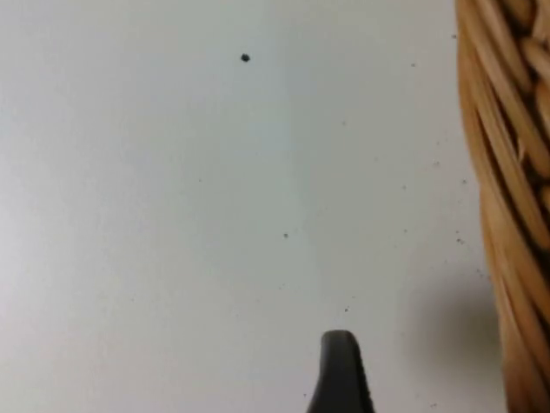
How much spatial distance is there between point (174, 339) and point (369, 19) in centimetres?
10.5

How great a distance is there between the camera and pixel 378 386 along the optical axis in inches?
5.91

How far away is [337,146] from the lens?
0.487 feet

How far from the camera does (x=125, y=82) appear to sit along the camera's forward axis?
154mm

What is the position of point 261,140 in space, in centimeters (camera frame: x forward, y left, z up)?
(15.1, 0.4, 1.9)

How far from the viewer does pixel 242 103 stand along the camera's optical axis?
0.496 ft

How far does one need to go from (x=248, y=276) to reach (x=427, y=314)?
51mm

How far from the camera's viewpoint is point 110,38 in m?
0.154

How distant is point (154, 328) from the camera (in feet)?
0.506

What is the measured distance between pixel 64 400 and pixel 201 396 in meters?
0.040

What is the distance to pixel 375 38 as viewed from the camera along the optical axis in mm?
146

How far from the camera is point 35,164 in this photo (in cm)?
15.6

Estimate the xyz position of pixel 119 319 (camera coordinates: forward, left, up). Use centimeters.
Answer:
(15.5, 4.5, -3.3)

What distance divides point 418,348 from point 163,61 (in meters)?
0.108
